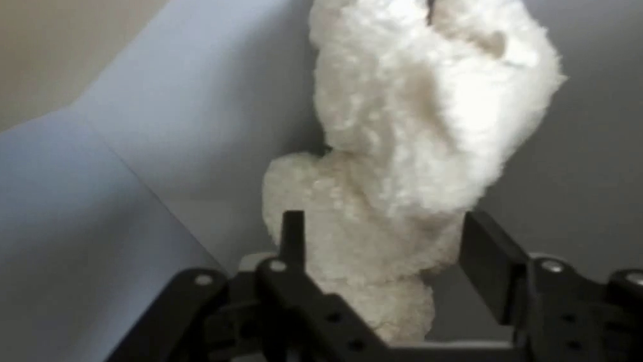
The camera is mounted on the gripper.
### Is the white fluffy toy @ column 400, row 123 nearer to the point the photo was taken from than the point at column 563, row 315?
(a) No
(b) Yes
(a) No

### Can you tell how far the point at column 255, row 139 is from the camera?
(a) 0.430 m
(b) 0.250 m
(b) 0.250 m

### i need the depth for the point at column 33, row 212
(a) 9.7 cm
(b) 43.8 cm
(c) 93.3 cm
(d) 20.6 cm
(d) 20.6 cm

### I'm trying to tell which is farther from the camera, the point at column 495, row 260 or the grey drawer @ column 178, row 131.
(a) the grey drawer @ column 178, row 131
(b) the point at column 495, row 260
(a) the grey drawer @ column 178, row 131

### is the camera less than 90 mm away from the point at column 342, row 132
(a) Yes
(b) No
(b) No

